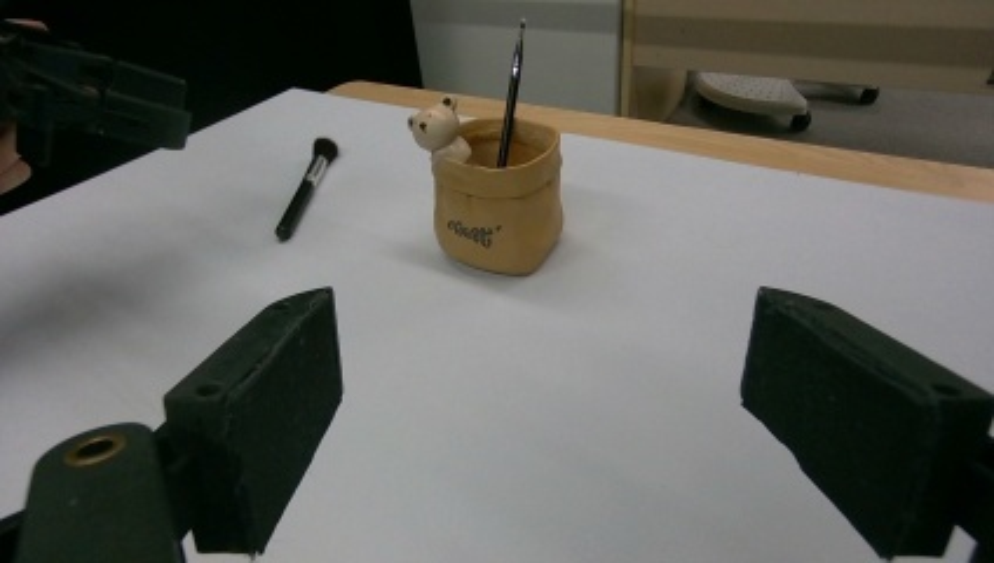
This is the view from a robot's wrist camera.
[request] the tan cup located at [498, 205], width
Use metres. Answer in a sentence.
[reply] The real width of the tan cup located at [498, 205] is roughly 0.074 m.
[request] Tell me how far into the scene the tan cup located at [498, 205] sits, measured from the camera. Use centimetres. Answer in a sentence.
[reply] The tan cup located at [498, 205] is at a depth of 28.9 cm.
